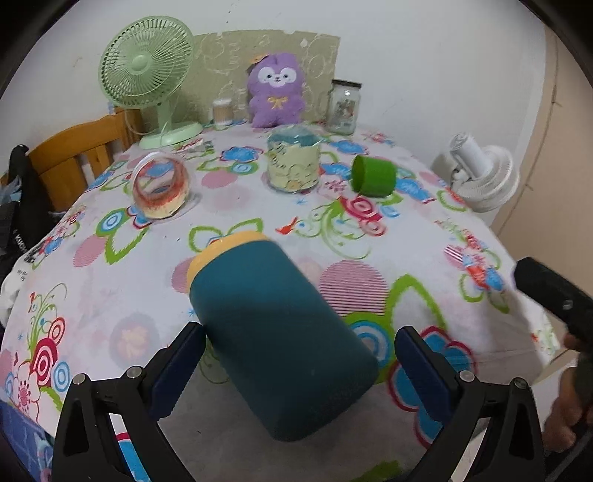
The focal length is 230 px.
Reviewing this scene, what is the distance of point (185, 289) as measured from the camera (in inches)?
6.56

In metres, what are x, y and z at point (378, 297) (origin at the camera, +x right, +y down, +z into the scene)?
(0.065, 0.031, 0.176)

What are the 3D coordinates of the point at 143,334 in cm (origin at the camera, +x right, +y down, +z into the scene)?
(-11.6, 5.6, 13.5)

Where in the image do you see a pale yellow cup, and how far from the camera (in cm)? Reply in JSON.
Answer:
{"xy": [293, 160], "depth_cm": 23.7}

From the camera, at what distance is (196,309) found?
0.388ft

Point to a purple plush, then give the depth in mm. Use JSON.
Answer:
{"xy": [276, 91], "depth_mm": 432}

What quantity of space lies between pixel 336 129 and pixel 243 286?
51.7cm

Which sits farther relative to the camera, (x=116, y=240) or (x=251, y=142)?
(x=251, y=142)

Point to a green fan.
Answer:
[146,70]

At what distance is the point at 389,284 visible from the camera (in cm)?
18.6

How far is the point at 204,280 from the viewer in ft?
0.374

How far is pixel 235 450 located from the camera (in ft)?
0.302

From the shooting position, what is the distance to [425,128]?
0.621 meters

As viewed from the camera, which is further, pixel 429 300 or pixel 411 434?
pixel 429 300

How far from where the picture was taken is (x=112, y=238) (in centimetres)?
20.0

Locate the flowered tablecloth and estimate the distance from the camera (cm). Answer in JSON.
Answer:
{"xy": [388, 260], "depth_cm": 20.6}

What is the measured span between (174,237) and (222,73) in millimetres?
541

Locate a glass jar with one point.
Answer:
[343,108]

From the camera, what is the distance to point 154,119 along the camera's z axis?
18.98 inches

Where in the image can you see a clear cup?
(160, 187)

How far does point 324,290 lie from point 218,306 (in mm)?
95

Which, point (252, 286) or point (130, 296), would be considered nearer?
point (252, 286)

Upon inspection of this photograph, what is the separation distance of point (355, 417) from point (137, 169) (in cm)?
28.9
